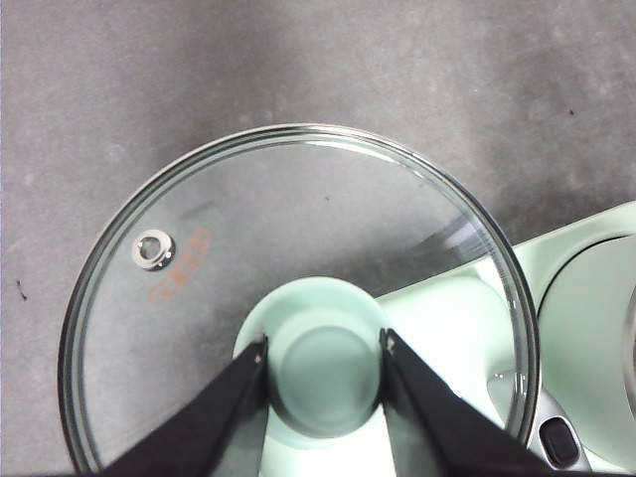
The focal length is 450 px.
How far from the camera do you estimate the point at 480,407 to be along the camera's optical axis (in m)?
0.26

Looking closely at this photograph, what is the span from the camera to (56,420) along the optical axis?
0.32m

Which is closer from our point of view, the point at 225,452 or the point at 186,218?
the point at 225,452

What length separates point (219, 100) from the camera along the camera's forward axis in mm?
360

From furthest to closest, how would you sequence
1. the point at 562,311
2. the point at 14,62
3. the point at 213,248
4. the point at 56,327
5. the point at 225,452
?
the point at 14,62, the point at 56,327, the point at 562,311, the point at 213,248, the point at 225,452

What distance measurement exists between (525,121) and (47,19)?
0.40 metres

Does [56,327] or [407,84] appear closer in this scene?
[56,327]

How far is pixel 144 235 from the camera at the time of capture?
14.2 cm

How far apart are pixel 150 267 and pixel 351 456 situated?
0.284 ft

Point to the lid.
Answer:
[299, 249]

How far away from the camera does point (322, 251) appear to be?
31.7 centimetres

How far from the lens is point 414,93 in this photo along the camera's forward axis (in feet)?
1.24

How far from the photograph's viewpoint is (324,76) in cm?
37.2

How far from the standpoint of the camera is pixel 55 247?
334mm

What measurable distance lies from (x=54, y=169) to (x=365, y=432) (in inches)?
12.54

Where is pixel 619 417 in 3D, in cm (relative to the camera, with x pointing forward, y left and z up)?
(22.8, -14.8, -9.0)

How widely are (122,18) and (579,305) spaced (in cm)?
38.9

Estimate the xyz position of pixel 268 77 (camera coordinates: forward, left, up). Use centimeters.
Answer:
(36.7, 4.6, 13.2)
